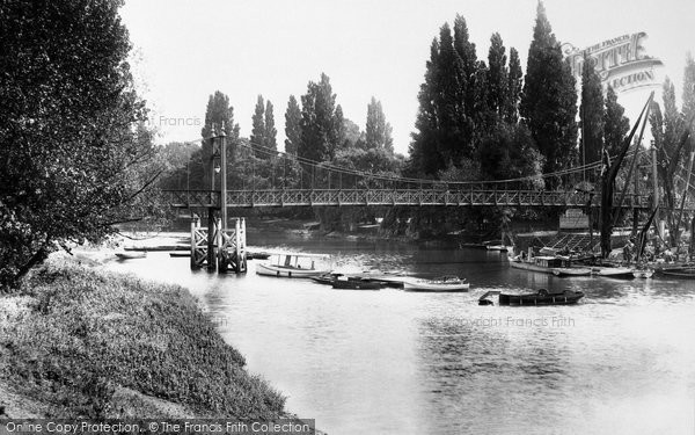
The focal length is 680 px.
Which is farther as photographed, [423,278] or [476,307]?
[423,278]

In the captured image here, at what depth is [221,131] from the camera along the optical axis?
5794 cm

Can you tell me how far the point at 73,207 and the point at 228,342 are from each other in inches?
421

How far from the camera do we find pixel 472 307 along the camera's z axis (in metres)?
41.1

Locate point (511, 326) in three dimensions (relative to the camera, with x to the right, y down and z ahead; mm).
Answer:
(8525, 5663, 35438)

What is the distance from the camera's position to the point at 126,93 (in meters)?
26.7

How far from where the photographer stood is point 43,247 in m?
22.8

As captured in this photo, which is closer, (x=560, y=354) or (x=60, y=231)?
(x=60, y=231)

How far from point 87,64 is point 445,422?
16.3 meters

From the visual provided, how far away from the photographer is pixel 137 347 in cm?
2073

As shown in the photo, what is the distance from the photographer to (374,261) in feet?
225

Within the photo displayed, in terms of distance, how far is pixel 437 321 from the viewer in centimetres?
3650

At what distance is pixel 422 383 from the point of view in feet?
81.7

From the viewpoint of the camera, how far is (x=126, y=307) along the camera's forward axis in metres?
25.2

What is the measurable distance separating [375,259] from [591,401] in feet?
158

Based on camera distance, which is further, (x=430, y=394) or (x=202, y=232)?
(x=202, y=232)

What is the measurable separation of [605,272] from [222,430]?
155 feet

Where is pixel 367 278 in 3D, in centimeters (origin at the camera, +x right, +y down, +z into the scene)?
(153, 464, 5150)

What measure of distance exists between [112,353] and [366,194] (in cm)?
5871

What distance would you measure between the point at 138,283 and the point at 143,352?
12.2 m

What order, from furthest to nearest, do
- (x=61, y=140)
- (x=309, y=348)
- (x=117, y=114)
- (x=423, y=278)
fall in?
(x=423, y=278) > (x=309, y=348) > (x=117, y=114) > (x=61, y=140)

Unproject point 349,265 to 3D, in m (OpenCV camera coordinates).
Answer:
(0.17, 4.53, 64.94)

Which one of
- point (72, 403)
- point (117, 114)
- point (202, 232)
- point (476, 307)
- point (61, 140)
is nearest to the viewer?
point (72, 403)
